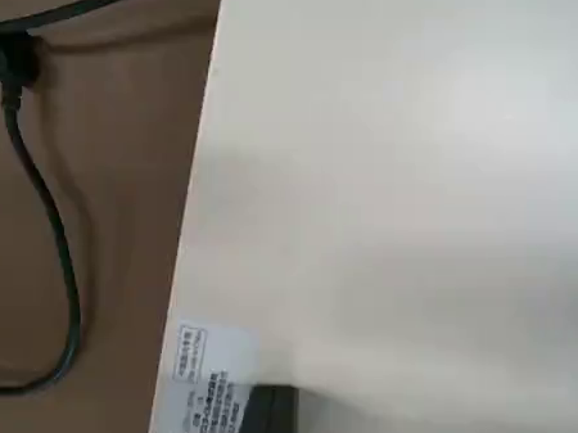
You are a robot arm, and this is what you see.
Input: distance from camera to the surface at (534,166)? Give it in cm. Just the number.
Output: 13.2
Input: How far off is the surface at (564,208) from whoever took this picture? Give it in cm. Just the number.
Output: 13.3
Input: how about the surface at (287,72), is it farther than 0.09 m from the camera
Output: Yep
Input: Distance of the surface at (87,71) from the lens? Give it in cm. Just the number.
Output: 33.0
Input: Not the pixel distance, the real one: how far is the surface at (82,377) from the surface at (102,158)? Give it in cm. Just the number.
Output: 15.9
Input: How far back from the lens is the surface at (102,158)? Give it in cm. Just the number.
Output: 33.7
